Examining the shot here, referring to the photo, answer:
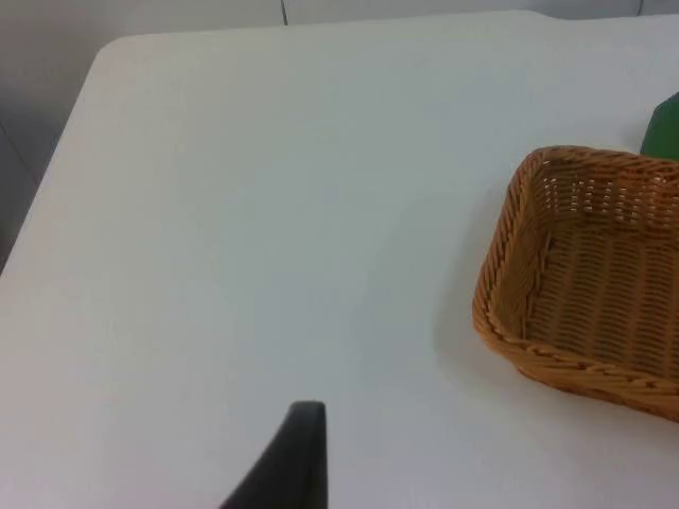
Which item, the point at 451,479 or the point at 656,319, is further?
the point at 656,319

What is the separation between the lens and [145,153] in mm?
616

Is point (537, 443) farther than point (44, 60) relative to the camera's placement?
No

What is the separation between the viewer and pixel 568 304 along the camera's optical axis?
0.46 m

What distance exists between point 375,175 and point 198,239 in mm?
163

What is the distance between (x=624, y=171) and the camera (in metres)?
0.48

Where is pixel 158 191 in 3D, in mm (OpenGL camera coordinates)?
(-165, 67, -581)

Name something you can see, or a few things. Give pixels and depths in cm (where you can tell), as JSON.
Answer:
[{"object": "green cube", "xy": [664, 126]}, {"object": "basket", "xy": [595, 276], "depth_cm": 47.8}]

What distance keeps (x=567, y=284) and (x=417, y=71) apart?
0.30m

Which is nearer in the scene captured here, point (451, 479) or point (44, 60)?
point (451, 479)

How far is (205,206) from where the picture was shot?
1.855ft

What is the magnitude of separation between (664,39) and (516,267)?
0.40 m

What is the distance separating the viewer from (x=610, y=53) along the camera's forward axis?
0.67 meters

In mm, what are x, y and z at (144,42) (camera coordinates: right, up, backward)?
(-225, 253, -743)

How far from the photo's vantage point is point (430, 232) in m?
0.53

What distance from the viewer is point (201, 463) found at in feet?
1.36

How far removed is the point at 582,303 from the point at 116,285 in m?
0.35

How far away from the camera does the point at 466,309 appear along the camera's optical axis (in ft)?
1.56
